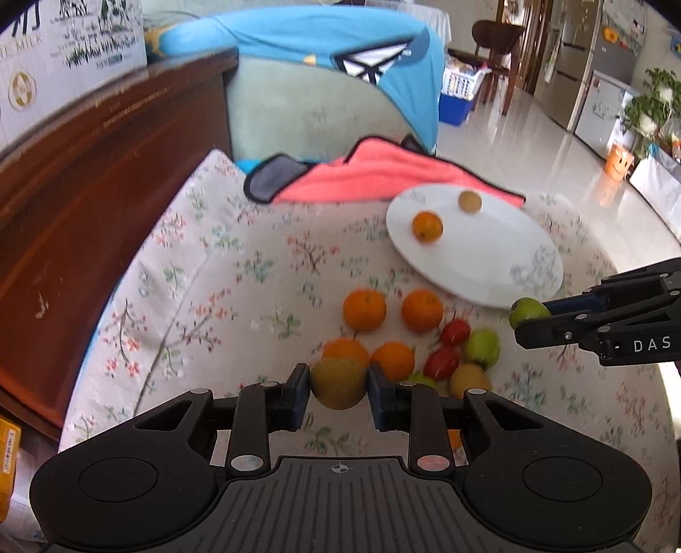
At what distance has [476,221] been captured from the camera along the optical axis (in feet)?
1.138

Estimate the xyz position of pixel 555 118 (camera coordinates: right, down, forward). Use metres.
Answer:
(2.168, -1.789, 2.306)

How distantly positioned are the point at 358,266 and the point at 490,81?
2881 mm

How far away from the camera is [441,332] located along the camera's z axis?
0.243m

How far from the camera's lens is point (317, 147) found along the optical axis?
44.7cm

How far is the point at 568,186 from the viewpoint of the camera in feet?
4.192

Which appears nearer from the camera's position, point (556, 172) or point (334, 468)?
point (334, 468)

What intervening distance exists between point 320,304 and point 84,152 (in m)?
0.226

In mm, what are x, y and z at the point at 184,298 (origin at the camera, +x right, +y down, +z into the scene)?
(-138, 4, 256)

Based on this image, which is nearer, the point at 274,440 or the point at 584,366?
the point at 274,440

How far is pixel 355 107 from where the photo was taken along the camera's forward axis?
394mm

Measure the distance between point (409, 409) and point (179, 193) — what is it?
318 mm

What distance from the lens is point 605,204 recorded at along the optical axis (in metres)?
1.249

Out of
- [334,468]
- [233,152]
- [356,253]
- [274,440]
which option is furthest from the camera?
[233,152]

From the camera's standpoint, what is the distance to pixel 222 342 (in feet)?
0.750

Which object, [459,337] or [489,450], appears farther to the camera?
[459,337]

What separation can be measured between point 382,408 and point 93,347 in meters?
0.215

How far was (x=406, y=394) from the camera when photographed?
0.340 ft

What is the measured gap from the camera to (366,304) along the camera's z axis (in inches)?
9.14

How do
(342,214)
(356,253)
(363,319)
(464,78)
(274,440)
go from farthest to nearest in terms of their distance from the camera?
1. (464,78)
2. (342,214)
3. (356,253)
4. (363,319)
5. (274,440)

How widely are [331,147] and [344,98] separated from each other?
82 millimetres

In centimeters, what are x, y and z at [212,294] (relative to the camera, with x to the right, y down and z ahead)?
(-11.2, 0.0, 26.0)

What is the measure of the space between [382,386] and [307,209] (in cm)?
27.7
